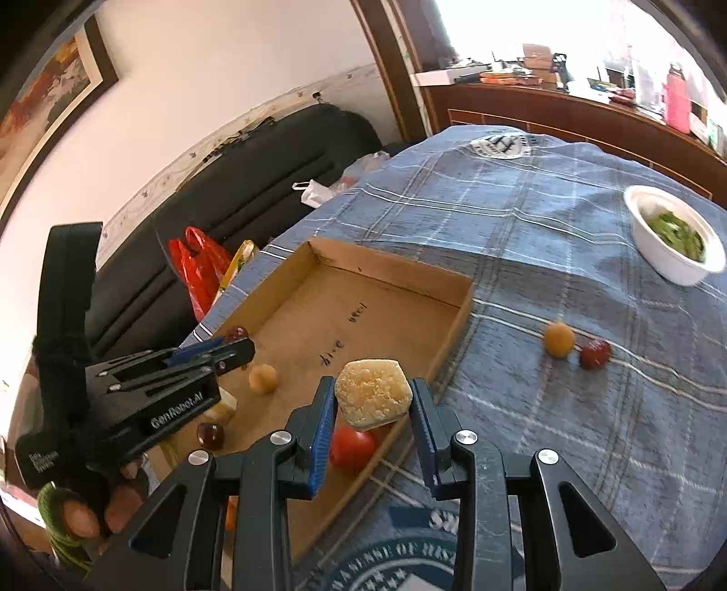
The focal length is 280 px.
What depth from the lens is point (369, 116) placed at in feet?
4.011

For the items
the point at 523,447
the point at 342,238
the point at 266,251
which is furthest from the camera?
the point at 266,251

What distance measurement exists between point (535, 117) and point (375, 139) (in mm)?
794

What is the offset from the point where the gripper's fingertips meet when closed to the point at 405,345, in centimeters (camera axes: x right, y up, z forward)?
(2.8, 1.0, 10.0)

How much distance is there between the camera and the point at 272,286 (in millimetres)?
299

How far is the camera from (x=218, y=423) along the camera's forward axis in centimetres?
22.7

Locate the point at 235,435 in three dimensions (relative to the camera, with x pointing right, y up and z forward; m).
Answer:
(-0.123, -0.111, 0.217)

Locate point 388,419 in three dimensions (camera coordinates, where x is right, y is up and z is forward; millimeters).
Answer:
(7, -40, 99)

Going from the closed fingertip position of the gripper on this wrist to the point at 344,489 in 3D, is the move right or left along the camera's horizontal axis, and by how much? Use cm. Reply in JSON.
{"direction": "left", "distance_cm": 1.9}

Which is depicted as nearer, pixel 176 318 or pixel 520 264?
pixel 520 264

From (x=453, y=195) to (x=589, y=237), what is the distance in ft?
0.636

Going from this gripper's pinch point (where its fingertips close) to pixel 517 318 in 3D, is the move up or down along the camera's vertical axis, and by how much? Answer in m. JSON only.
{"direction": "up", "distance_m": 0.032}

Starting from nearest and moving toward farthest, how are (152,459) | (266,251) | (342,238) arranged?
1. (152,459)
2. (342,238)
3. (266,251)

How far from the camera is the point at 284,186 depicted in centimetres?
100.9

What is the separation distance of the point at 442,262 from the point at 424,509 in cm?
22.4

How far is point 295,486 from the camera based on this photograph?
2.43 inches

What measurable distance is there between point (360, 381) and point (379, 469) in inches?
4.22

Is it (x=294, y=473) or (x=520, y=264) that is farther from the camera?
(x=520, y=264)

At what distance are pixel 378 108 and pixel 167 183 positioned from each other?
113.5 cm

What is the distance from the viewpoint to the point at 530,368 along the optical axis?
0.184 m

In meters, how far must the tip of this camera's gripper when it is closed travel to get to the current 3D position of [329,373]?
0.111

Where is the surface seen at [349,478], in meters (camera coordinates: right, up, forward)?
(-0.015, -0.116, 0.172)

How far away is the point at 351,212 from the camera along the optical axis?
37.8cm

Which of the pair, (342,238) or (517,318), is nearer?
(517,318)

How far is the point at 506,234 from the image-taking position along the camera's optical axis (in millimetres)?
272

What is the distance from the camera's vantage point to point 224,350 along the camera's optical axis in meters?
0.166

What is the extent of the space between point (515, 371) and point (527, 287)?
0.085 m
